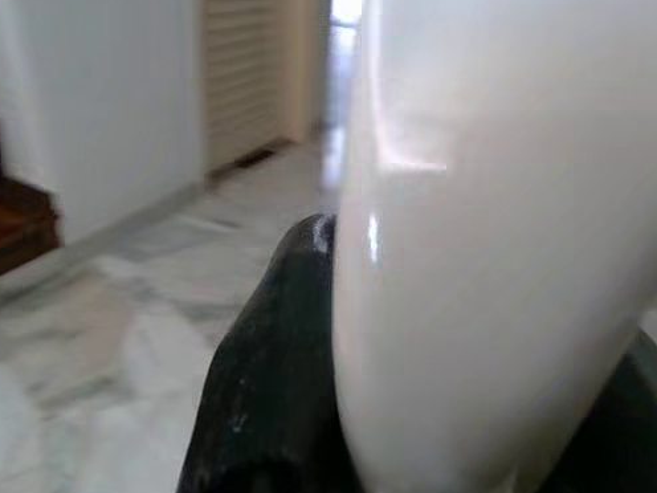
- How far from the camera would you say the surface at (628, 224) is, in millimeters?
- 57 mm.
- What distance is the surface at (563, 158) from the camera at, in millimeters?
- 55 mm.
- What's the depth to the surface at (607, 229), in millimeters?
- 57 mm.
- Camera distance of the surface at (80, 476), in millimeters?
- 940 mm.
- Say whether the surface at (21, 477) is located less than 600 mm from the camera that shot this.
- No.
